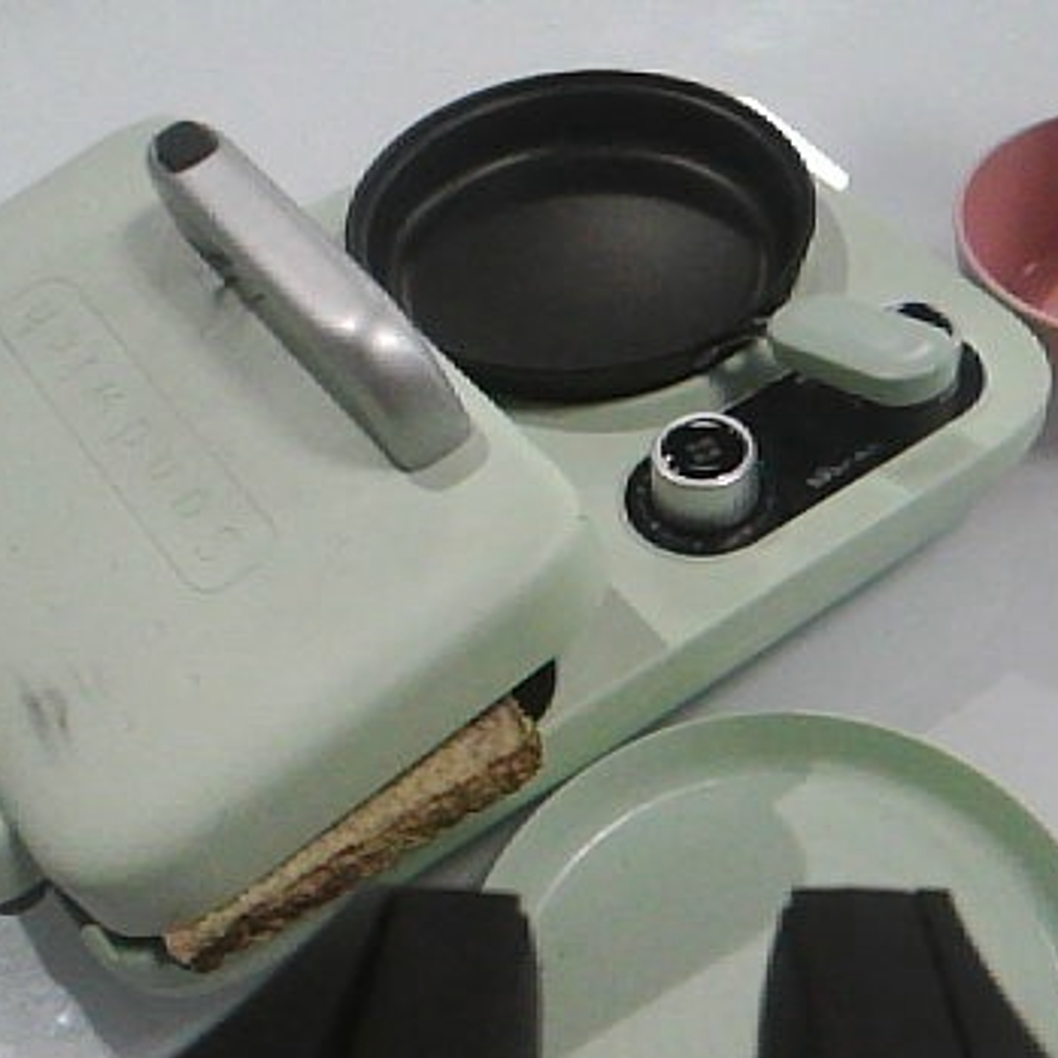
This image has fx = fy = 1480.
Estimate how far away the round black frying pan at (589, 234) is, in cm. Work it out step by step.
Actual size ≈ 16.4 cm
Opposite edges: (347, 234), (810, 234)
Size in the image = 810 - 347 = 463 px
Distance = focal length · actual size / size in the image = 1480 · 16.4 / 463 = 52.4 cm
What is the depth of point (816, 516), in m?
0.460
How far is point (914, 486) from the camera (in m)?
0.466
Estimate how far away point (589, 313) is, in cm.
52.3
